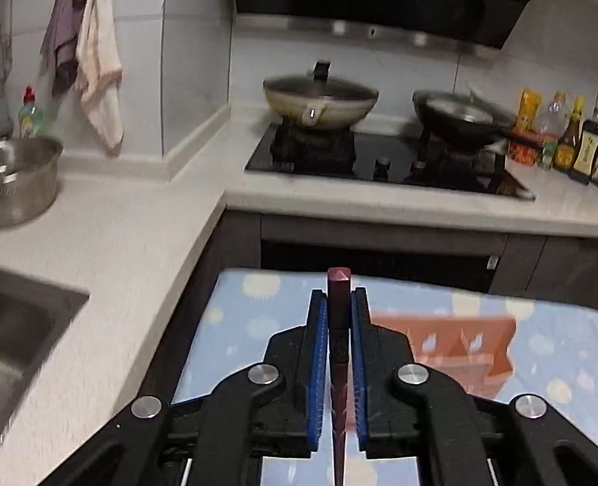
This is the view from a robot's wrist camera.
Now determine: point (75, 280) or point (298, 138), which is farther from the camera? That would be point (298, 138).
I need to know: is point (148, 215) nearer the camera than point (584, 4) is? Yes
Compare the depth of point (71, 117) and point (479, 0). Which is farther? Point (479, 0) is further away.
